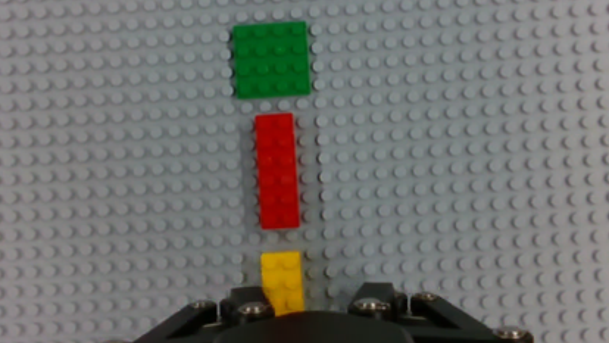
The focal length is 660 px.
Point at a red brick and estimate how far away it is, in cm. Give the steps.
Position in the image: (278, 170)
Endpoints: (273, 113), (280, 228)
Size in the image = sqrt((280 - 273)**2 + (228 - 113)**2) = 115 px
True size ~ 4.7 cm
Distance from the camera = focal length * true size / size in the image = 660 * 4.7 / 115 = 27.0 cm
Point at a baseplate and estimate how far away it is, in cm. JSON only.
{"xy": [61, 175], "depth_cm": 28.4}
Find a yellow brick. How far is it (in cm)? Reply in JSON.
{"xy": [283, 276], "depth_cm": 27.2}
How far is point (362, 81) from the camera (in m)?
0.285
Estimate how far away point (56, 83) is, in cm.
28.7
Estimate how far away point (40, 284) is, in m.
0.282
